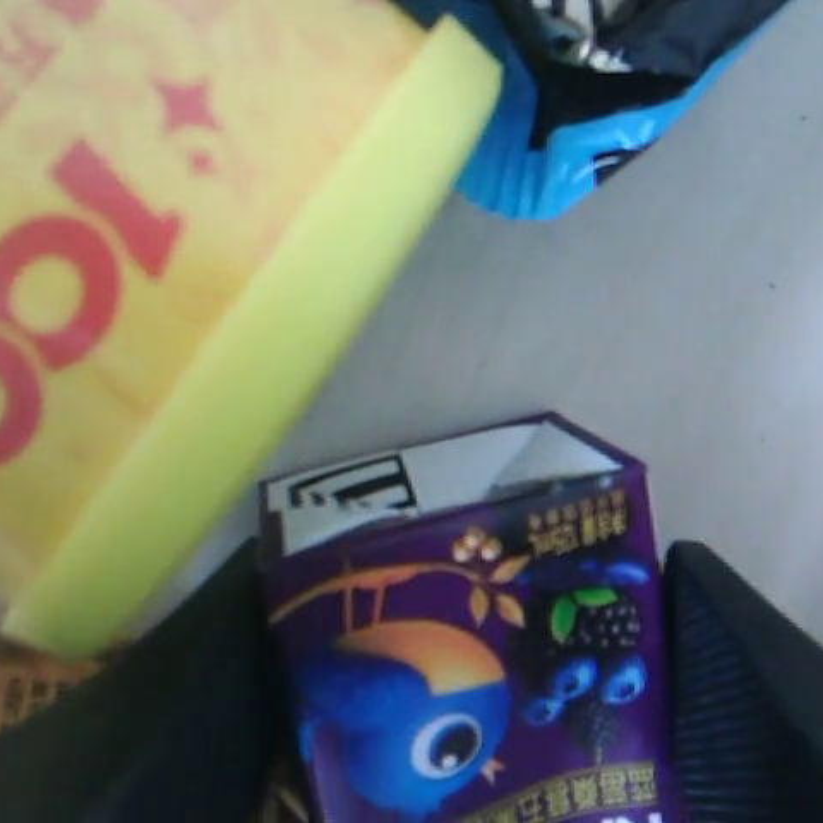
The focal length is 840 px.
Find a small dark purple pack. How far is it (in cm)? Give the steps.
Location: (462, 583)
Opposite edges: (283, 651), (662, 614)
Size in pixels = √((662 − 283)² + (651 − 614)²) = 381 px
Real size ≈ 4.2 cm
Distance from the camera = focal length × real size / size in pixels = 840 × 4.2 / 381 = 9.3 cm
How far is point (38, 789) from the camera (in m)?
0.061
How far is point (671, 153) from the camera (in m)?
0.131
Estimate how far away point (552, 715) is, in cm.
9.2
